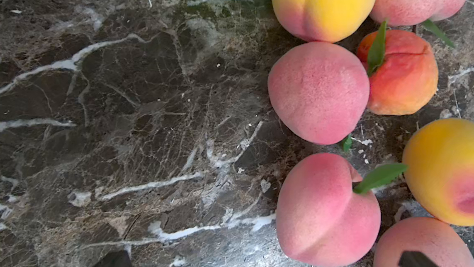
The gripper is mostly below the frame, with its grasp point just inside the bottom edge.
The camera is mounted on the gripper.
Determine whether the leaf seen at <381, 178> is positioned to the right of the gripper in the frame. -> Yes
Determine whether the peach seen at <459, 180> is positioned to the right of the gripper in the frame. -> Yes
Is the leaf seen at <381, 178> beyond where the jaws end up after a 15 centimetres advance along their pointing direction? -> No
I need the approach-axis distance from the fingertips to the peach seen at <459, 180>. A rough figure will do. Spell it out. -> Ten centimetres
